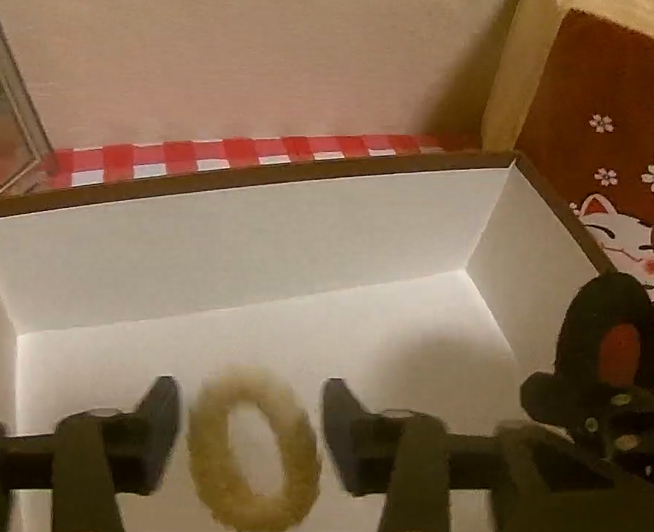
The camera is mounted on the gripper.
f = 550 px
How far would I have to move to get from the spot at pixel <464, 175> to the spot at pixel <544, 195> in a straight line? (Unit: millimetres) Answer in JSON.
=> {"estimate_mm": 53}
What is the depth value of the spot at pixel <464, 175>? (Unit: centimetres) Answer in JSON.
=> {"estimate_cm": 34}
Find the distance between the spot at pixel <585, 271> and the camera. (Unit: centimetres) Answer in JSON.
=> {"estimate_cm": 30}
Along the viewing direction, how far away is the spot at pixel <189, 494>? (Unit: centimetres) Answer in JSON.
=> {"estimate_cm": 27}
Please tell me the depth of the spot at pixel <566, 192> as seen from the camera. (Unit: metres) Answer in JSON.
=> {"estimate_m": 0.36}
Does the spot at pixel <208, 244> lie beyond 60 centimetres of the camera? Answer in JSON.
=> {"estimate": false}
